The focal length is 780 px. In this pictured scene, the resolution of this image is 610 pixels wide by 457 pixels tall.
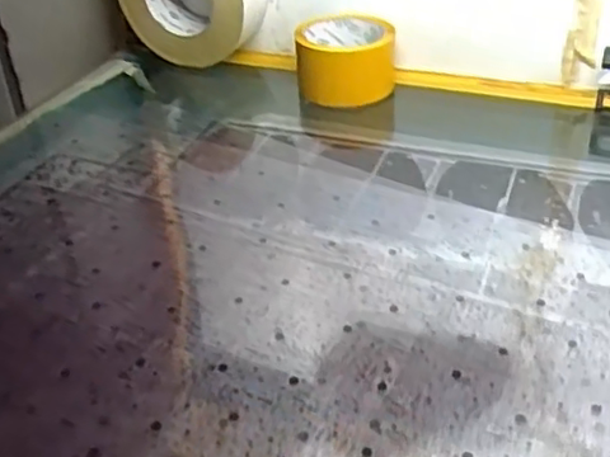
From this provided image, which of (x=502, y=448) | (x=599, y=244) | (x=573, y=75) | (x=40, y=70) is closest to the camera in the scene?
(x=502, y=448)

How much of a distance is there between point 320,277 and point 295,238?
1.99 inches

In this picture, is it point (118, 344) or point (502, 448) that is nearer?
point (502, 448)

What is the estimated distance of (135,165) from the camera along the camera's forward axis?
2.116ft

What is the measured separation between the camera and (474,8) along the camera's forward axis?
0.79 meters

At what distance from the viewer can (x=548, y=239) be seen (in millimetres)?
531

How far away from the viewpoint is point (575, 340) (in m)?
0.45

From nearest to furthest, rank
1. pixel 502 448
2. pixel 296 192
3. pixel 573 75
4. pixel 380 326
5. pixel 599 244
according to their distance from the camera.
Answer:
pixel 502 448 < pixel 380 326 < pixel 599 244 < pixel 296 192 < pixel 573 75

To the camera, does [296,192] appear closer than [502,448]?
No

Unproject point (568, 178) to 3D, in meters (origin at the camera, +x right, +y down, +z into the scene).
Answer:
(0.205, -0.039, 0.598)

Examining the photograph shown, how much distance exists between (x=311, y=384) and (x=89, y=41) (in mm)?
741

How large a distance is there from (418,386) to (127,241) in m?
0.25

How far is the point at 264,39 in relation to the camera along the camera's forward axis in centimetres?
82.9

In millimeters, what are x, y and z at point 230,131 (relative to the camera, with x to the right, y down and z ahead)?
(-65, -86, 684)

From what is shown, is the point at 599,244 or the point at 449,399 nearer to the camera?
the point at 449,399

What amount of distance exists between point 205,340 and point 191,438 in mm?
72

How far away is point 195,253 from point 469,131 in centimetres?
35.8

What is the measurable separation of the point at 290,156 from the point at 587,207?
0.779 feet

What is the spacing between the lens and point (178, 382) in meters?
0.44

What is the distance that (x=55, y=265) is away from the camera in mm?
565

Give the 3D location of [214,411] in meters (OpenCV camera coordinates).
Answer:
(-0.049, 0.098, 0.421)

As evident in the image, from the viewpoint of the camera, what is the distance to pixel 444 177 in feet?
1.99

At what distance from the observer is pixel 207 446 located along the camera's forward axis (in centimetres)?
40.2
